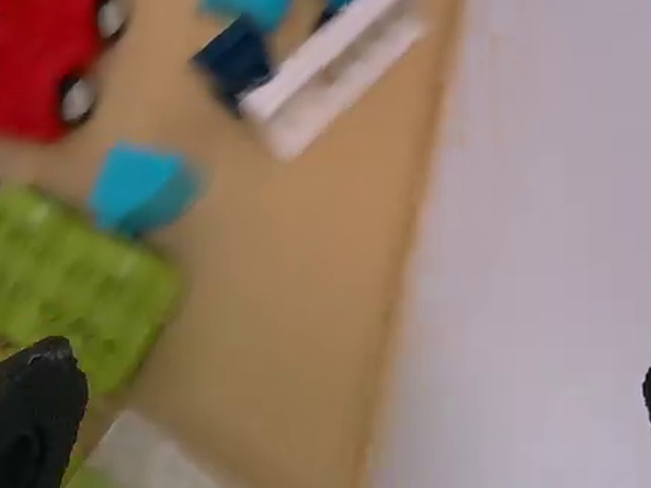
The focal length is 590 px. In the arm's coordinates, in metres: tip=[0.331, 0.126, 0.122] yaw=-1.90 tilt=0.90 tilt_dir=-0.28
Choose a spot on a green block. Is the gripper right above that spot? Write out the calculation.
Green block: pixel (51, 274)
Where the gripper would land: (388, 410)
Gap right in the picture ≈ -0.134 m
Gap up in the picture ≈ 0.050 m
Picture right, in the arm's axes = (cos(yaw), sin(yaw)) = (cos(-1.90), sin(-1.90)) = (-0.323, -0.946)
Picture up, in the arm's axes = (-sin(yaw), cos(yaw)) = (0.946, -0.323)
Move = gap right × picture right + gap up × picture up = -0.134 × (-0.323, -0.946) + 0.050 × (0.946, -0.323) = (0.091, 0.111) m
Goal = tip + move = (0.331, 0.126) + (0.091, 0.111) = (0.422, 0.237) m
Length of the move = √(0.091² + 0.111²) = 0.144 m
Lined up (within 0.02 m)? 0.144 ≥ 0.02, so no
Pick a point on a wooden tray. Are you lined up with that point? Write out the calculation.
Wooden tray: pixel (318, 291)
Where the gripper would land: (388, 410)
Gap right in the picture ≈ -0.029 m
Gap up in the picture ≈ 0.047 m
Picture right, in the arm's axes = (cos(yaw), sin(yaw)) = (cos(-1.90), sin(-1.90)) = (-0.323, -0.946)
Picture up, in the arm's axes = (-sin(yaw), cos(yaw)) = (0.946, -0.323)
Move = gap right × picture right + gap up × picture up = -0.029 × (-0.323, -0.946) + 0.047 × (0.946, -0.323) = (0.054, 0.012) m
Goal = tip + move = (0.331, 0.126) + (0.054, 0.012) = (0.385, 0.138) m
Length of the move = √(0.054² + 0.012²) = 0.055 m
Lined up (within 0.02 m)? 0.055 ≥ 0.02, so no
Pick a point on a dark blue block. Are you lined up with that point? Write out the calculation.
Dark blue block: pixel (232, 64)
Where the gripper would land: (388, 410)
Gap right in the picture ≈ -0.064 m
Gap up in the picture ≈ 0.141 m
Picture right, in the arm's axes = (cos(yaw), sin(yaw)) = (cos(-1.90), sin(-1.90)) = (-0.323, -0.946)
Picture up, in the arm's axes = (-sin(yaw), cos(yaw)) = (0.946, -0.323)
Move = gap right × picture right + gap up × picture up = -0.064 × (-0.323, -0.946) + 0.141 × (0.946, -0.323) = (0.154, 0.015) m
Goal = tip + move = (0.331, 0.126) + (0.154, 0.015) = (0.485, 0.141) m
Length of the move = √(0.154² + 0.015²) = 0.155 m
Lined up (within 0.02 m)? 0.155 ≥ 0.02, so no
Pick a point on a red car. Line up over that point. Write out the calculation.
Red car: pixel (33, 50)
Where the gripper would land: (388, 410)
Gap right in the picture ≈ -0.164 m
Gap up in the picture ≈ 0.158 m
Picture right, in the arm's axes = (cos(yaw), sin(yaw)) = (cos(-1.90), sin(-1.90)) = (-0.323, -0.946)
Picture up, in the arm's axes = (-sin(yaw), cos(yaw)) = (0.946, -0.323)
Move = gap right × picture right + gap up × picture up = -0.164 × (-0.323, -0.946) + 0.158 × (0.946, -0.323) = (0.202, 0.104) m
Goal = tip + move = (0.331, 0.126) + (0.202, 0.104) = (0.533, 0.230) m
Length of the move = √(0.202² + 0.104²) = 0.227 m
Lined up to begin with (within 0.02 m)? 0.227 ≥ 0.02, so no
